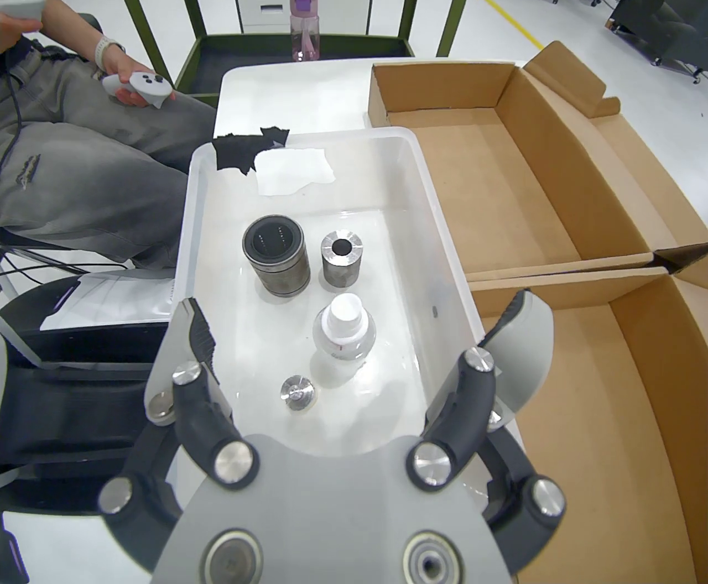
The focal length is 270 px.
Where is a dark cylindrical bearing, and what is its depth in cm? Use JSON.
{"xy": [274, 242], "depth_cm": 25.1}
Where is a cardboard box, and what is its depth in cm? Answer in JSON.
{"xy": [615, 422], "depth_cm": 21.7}
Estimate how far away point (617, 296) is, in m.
0.247
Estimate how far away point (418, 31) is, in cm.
182.8
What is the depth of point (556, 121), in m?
0.299
